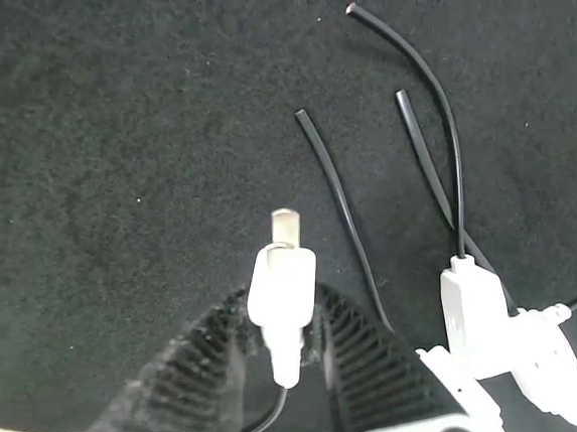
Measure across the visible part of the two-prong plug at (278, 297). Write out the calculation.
True size ≈ 1.8 cm
Edges: (249, 292), (313, 303)
Size in pixels = sqrt((313 - 249)^2 + (303 - 292)^2) = 65 px
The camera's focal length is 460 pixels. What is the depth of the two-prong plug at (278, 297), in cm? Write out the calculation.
Distance = focal length * true size / size in pixels = 460 * 1.8 / 65 = 12.7 cm
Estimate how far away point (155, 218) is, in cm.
19.0
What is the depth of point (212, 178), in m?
0.19
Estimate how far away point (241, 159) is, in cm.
19.0
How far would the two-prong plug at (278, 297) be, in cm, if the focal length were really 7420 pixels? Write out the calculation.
Distance = focal length * true size / size in pixels = 7420 * 1.8 / 65 = 205.5 cm
